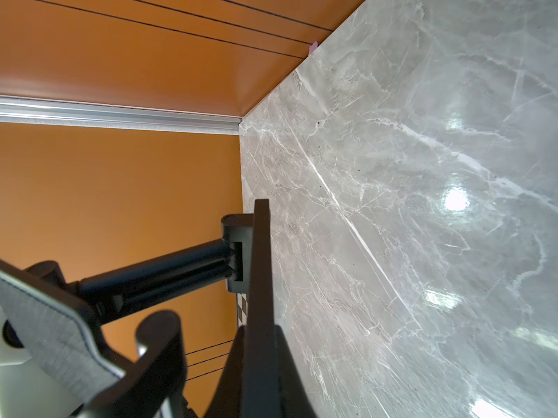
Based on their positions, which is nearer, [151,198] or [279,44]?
[279,44]

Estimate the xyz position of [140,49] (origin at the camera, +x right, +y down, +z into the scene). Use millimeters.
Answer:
(-217, -232, 343)

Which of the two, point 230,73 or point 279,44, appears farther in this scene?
point 230,73

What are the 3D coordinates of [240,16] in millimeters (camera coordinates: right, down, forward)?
(-51, -235, 299)

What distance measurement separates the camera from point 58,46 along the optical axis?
0.318 metres

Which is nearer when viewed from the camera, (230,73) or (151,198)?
(230,73)

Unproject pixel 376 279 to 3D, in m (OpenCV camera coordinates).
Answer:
(0.109, 0.075, 0.279)

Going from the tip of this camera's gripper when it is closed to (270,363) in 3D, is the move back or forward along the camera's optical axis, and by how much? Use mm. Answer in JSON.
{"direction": "back", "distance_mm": 36}

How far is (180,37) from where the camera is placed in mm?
326

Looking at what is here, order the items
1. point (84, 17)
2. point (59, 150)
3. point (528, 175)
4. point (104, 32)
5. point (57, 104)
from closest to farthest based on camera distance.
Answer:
1. point (528, 175)
2. point (84, 17)
3. point (104, 32)
4. point (57, 104)
5. point (59, 150)

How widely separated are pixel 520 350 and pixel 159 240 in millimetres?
672

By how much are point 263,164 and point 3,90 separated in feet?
1.792

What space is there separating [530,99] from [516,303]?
127mm

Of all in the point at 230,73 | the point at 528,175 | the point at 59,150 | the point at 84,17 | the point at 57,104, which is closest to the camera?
the point at 528,175

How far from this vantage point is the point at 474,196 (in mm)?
193

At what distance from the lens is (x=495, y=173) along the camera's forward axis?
0.597 feet

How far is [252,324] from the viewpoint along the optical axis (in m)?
0.067

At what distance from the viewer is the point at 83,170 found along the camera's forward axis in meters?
0.546

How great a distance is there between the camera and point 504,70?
17.4cm

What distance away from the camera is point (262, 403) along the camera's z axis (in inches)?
2.10

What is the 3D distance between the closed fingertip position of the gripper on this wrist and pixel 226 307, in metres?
0.682

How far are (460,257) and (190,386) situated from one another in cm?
77.2

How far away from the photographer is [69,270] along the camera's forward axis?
54.5 centimetres

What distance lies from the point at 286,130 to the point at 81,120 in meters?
0.508

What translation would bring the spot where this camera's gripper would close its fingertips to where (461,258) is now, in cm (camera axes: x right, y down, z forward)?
(15.4, -1.1, 10.8)

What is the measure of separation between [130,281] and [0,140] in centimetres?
67.8

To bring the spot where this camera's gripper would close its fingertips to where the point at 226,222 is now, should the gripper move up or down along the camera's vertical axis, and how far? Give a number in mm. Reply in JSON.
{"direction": "up", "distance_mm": 41}
